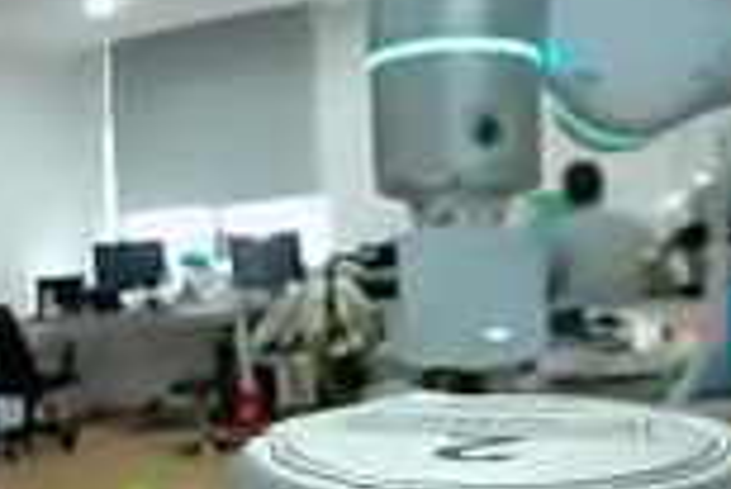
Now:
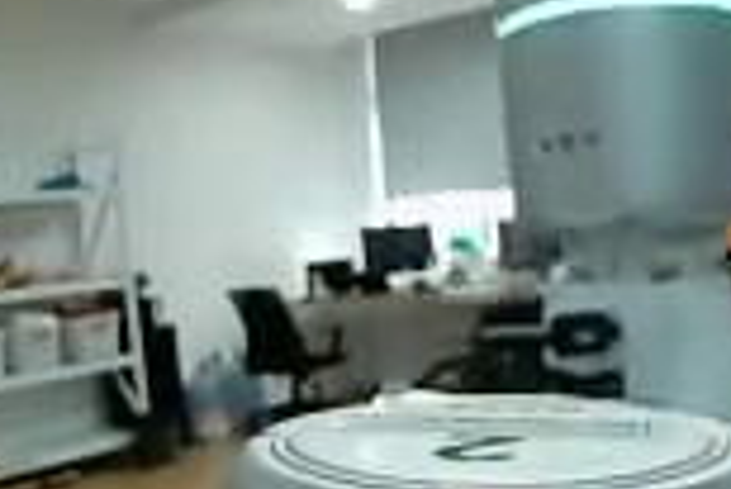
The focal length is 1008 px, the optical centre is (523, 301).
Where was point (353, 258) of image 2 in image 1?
[85, 274]
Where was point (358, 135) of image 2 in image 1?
[91, 146]
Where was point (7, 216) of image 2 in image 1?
out of view
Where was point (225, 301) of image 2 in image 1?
out of view
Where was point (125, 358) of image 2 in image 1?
out of view
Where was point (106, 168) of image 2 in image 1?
out of view
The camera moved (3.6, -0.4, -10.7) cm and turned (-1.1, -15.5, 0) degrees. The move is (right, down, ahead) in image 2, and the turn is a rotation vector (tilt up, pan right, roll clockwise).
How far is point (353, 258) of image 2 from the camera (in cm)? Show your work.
Match in image 1: (85, 274)
Lens distortion: too large to triangulate
Depth ≈ 631.8 cm
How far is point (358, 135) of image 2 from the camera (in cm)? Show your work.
Match in image 1: (91, 146)
Lens distortion: too large to triangulate
Depth ≈ 635.1 cm
